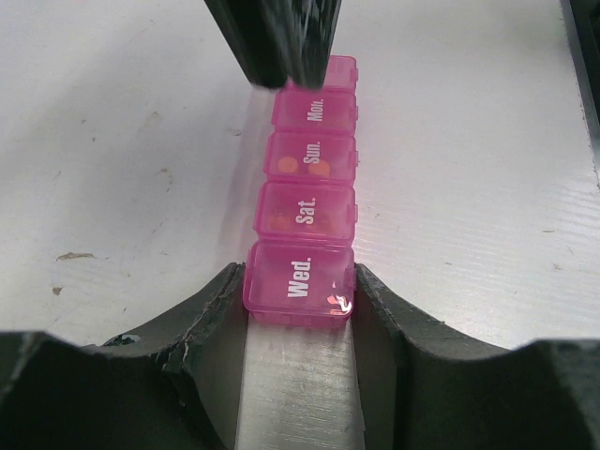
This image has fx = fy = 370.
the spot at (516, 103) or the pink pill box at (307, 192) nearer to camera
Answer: pink pill box at (307, 192)
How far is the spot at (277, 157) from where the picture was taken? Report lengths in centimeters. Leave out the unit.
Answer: 16.1
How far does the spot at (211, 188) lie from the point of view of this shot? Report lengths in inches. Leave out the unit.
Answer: 7.1
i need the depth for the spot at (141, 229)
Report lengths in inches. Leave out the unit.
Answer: 6.6
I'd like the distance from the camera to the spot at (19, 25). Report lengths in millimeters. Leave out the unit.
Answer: 249
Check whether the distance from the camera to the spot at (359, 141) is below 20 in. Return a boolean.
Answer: True
